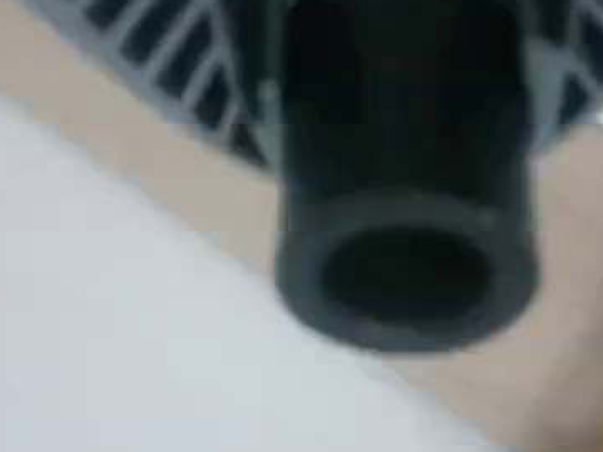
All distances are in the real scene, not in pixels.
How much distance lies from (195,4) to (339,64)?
0.017 meters

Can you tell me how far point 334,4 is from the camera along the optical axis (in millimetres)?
85

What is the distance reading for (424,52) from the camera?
78 mm

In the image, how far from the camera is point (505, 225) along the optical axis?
0.072 metres

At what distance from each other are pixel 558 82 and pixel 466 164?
0.044 ft

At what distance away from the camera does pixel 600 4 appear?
2.69 inches

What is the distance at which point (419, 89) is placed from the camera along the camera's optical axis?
76 mm

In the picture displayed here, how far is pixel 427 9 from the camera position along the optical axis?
8.0 cm

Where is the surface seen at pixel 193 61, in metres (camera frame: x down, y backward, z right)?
(-0.016, -0.076, -0.011)

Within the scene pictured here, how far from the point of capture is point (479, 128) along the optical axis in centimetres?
7.5

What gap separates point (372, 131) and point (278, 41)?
1.6cm

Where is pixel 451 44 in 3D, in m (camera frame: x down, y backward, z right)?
(-0.018, -0.078, 0.015)

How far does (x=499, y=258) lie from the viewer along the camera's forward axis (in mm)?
75

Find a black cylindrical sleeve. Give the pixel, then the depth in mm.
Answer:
(404, 134), 74 mm
